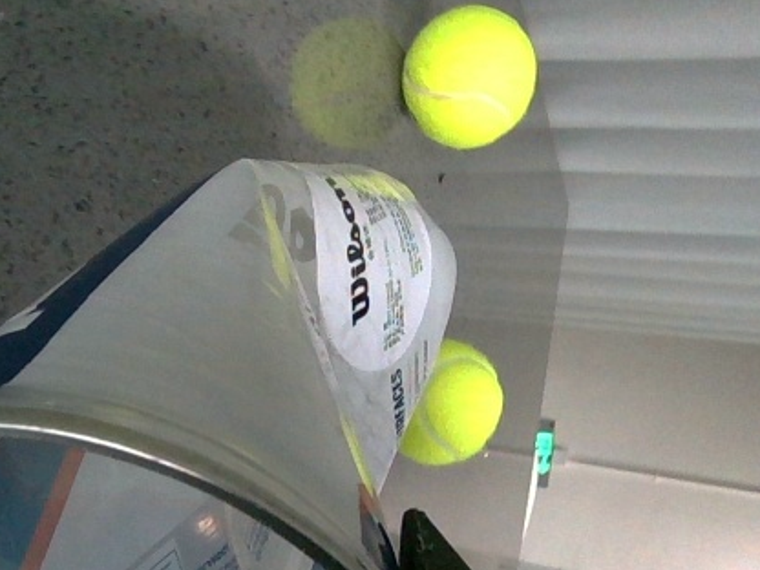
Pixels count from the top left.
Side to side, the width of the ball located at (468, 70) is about 6.4 centimetres.
